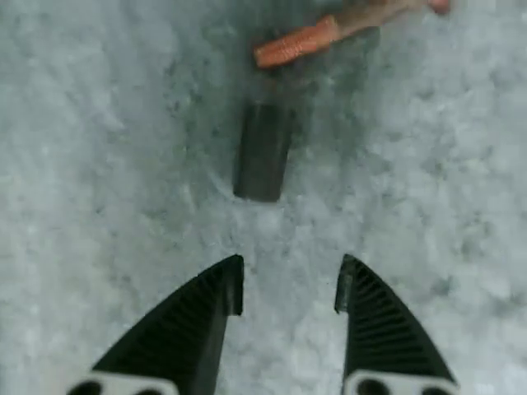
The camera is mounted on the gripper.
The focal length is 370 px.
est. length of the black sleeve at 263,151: 4 centimetres
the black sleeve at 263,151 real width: 2 centimetres
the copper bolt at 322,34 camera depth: 13 centimetres
